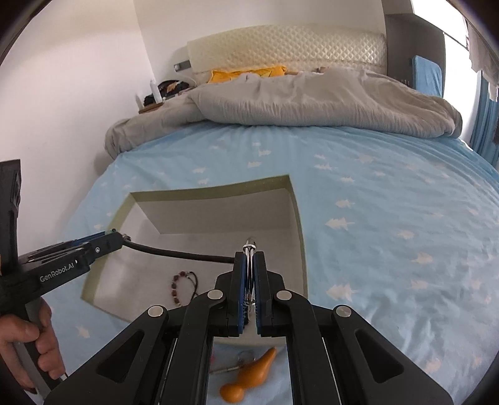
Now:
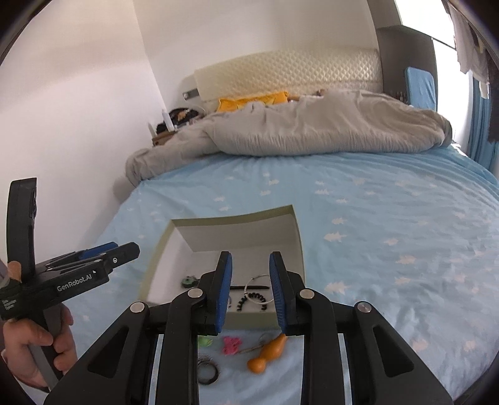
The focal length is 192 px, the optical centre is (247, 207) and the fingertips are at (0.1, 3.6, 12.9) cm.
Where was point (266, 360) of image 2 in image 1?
[245, 388]
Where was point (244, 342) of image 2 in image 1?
[216, 359]
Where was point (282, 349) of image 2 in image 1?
[266, 374]
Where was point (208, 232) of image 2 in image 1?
[178, 209]
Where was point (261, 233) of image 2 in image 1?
[245, 212]
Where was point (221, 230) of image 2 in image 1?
[193, 206]
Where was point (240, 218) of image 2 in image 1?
[219, 191]
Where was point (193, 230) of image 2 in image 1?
[158, 205]
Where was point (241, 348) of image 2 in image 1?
[213, 367]
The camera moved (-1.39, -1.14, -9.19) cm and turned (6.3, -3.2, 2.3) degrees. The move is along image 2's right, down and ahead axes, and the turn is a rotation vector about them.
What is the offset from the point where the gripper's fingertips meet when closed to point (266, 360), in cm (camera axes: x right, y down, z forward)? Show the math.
Match in image 1: (245, 388)
Lens distortion: too large to triangulate
Depth ≈ 20.8 cm
Right of the camera ≈ 2.7 cm
Down from the camera ≈ 21.7 cm
Offset = (right, down, depth) - fingertips = (2.7, 21.7, 20.8) - (0.1, 3.6, 12.9) = (2.6, 18.1, 7.9) cm
Between the fingers? no
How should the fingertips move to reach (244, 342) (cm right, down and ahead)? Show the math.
Match in image 1: (216, 359)
Lens distortion: too large to triangulate
Depth ≈ 24.9 cm
Right of the camera ≈ -0.5 cm
Down from the camera ≈ 21.3 cm
Offset = (right, down, depth) - fingertips = (-0.5, 21.3, 24.9) - (0.1, 3.6, 12.9) = (-0.6, 17.7, 12.0) cm
Between the fingers? no
